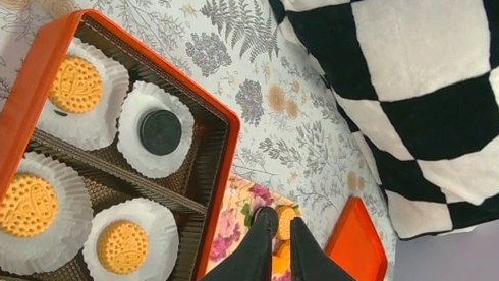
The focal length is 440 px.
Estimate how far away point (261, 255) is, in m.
0.104
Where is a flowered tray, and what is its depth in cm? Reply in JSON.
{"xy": [248, 195], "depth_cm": 56.4}
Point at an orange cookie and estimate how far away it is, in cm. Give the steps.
Position in the image: (122, 244)
Edge pixels: (117, 273), (127, 222)
Apparent size = √((127 - 117)² + (273 - 222)²) = 52 px
Actual size ≈ 4.6 cm
Depth = focal length · actual size / apparent size = 440 · 4.6 / 52 = 38.9 cm
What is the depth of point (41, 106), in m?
0.299
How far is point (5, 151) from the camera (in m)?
0.296
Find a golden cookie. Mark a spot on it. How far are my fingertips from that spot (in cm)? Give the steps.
Where the fingertips would meet: at (282, 220), depth ≈ 14.9 cm
Golden cookie: at (30, 204), depth ≈ 33.2 cm
Forward = object depth - fingertip depth = 33.2 - 14.9 = 18.3 cm
Right of the fingertips ≈ -19.5 cm
Down from the fingertips ≈ 1.1 cm
Distance = √(forward² + right² + down²) = √(18.3² + (-19.5)² + 1.1²) = 26.8 cm
